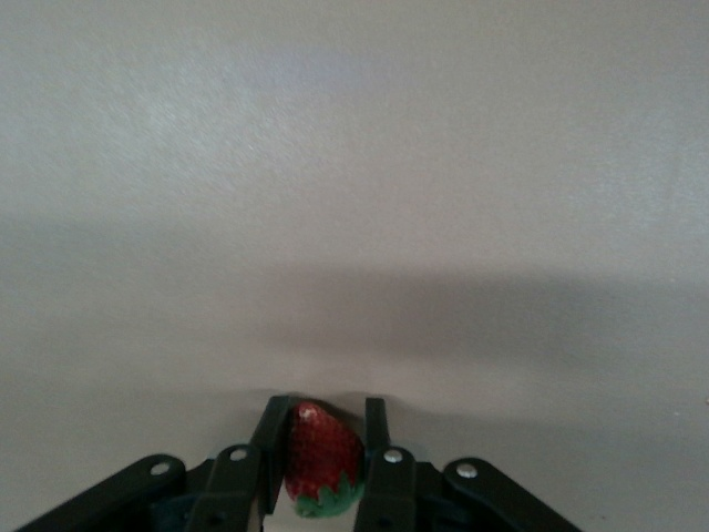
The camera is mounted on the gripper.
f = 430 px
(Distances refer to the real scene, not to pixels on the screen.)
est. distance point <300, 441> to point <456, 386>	59 mm
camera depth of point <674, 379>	154 mm
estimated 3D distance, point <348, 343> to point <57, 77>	137 mm
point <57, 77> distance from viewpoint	146 mm
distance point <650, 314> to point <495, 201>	69 mm
